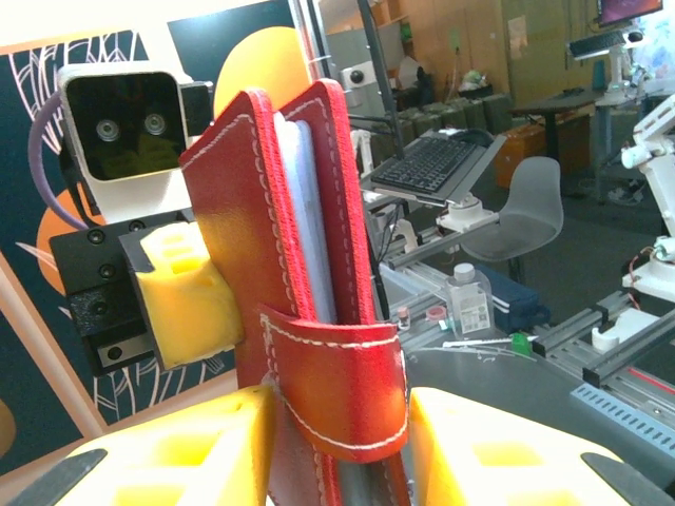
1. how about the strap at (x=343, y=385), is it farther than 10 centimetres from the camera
Nope.
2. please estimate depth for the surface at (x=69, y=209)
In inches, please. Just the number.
25.3
